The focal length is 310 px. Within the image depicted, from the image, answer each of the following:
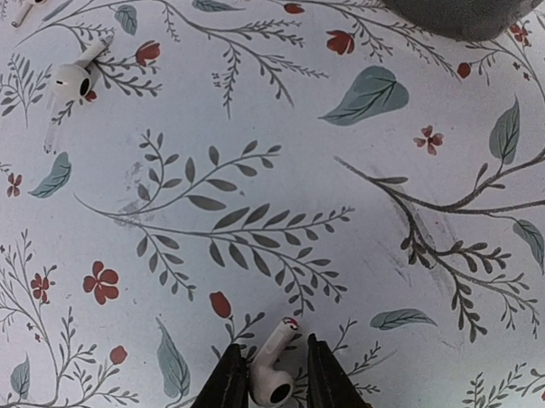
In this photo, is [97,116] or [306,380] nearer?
[306,380]

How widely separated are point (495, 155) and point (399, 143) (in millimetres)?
42

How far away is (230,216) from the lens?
10.2 centimetres

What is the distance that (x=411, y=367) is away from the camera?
0.306ft

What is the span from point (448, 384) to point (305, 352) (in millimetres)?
59

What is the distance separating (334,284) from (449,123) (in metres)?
0.073

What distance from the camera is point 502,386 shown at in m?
0.089

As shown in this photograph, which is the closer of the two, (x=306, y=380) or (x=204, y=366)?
(x=306, y=380)

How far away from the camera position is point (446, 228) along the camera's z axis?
0.097 metres

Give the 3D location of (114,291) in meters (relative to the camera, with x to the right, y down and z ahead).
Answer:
(-0.059, 0.033, 0.102)

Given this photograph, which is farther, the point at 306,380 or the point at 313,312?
the point at 313,312

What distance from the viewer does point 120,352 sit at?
0.100m

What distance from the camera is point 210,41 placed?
0.108 meters

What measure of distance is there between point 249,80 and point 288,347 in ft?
0.310

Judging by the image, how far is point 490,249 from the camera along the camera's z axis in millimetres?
95

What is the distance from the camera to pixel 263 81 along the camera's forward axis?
0.345 ft

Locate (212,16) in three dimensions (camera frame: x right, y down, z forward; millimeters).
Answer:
(-25, -77, 109)

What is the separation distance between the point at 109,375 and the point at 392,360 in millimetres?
109

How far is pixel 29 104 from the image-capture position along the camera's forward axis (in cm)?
11.3

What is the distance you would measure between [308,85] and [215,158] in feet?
0.137

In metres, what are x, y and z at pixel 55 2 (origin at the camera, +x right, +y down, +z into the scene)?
(-0.123, -0.114, 0.118)
